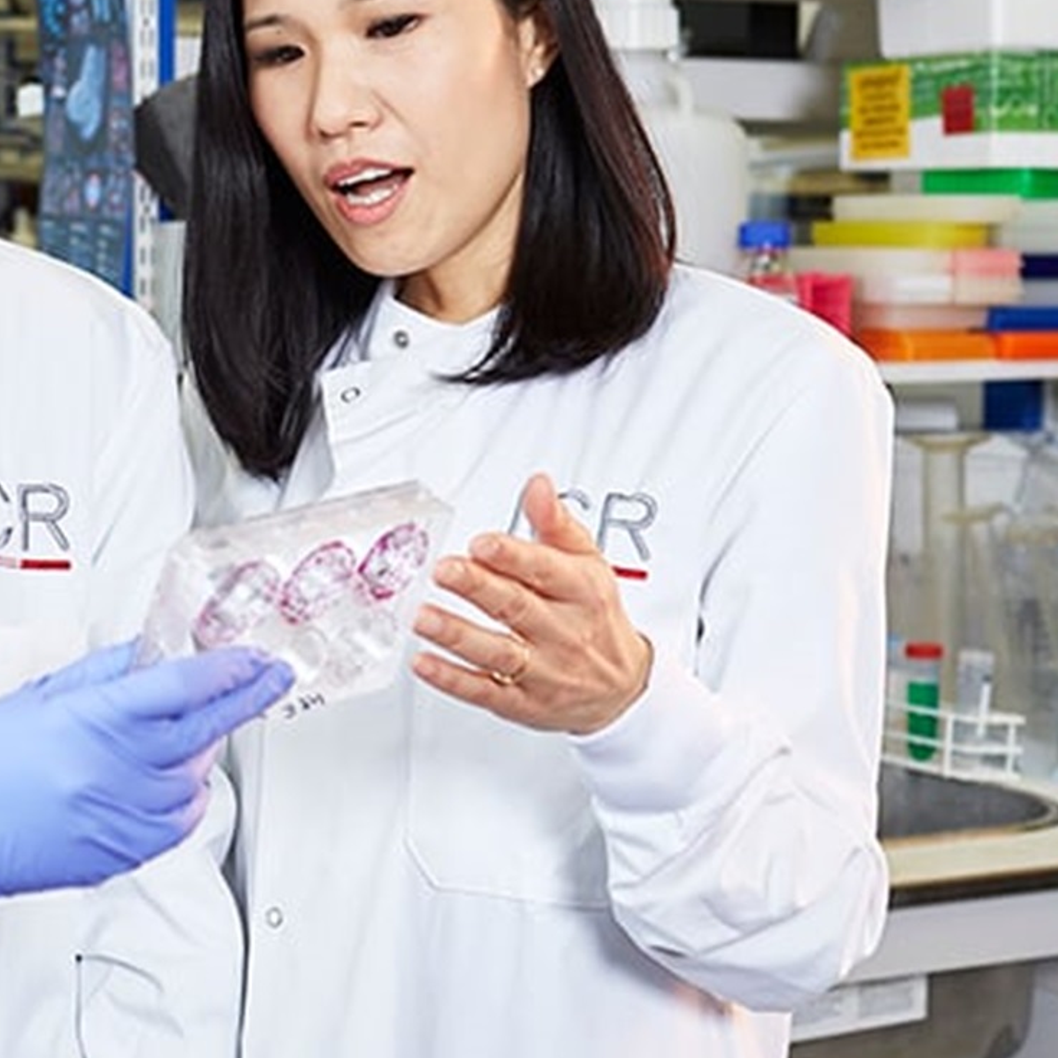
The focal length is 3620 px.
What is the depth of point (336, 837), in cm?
163.0
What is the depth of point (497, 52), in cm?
164.3
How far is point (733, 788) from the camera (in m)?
1.479
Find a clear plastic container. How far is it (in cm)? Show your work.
Position in the image: (305, 589)
Opposite edges: (143, 628), (438, 553)
Size in pixels = sqrt((438 - 143)^2 + (628 - 553)^2) = 304 px
Actual size ≈ 12.0 cm
Depth = focal length * actual size / size in pixels = 3620 * 12.0 / 304 = 142.9 cm
